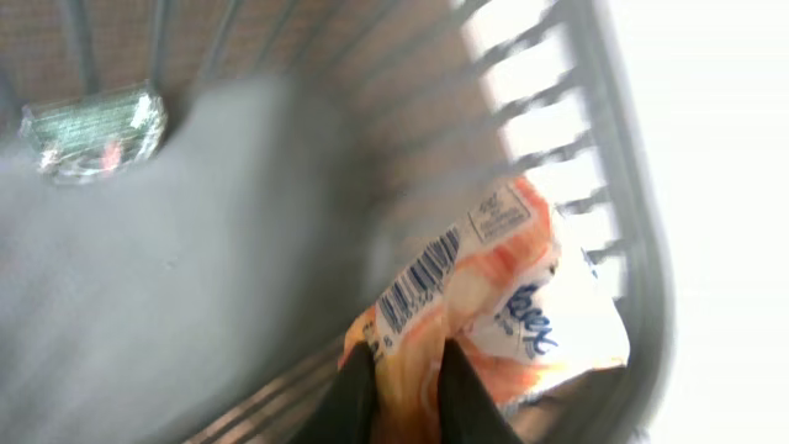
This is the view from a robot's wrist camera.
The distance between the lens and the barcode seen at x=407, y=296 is 9 cm.
